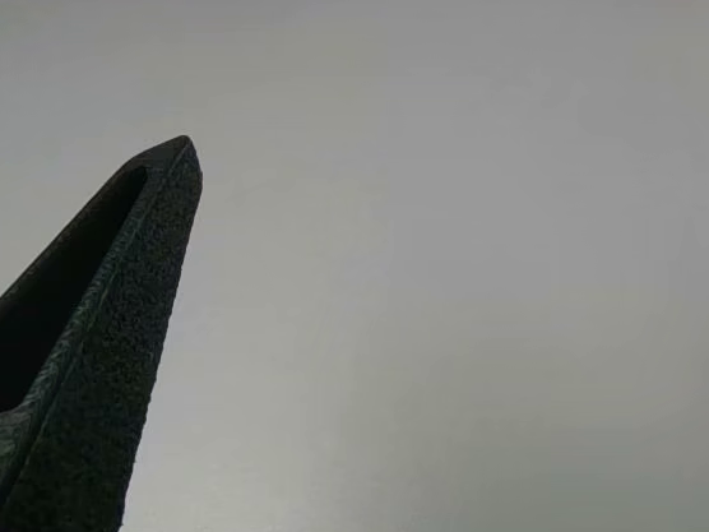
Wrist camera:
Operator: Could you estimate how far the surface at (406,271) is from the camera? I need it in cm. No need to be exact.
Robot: 28 cm
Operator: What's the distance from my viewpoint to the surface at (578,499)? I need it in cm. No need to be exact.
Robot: 22 cm
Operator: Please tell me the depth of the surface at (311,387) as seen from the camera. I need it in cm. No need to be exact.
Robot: 26 cm
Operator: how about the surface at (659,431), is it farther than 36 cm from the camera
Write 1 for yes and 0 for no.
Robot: 0
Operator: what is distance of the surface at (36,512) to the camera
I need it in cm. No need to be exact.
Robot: 8 cm
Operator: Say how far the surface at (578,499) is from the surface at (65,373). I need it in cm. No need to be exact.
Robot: 17 cm
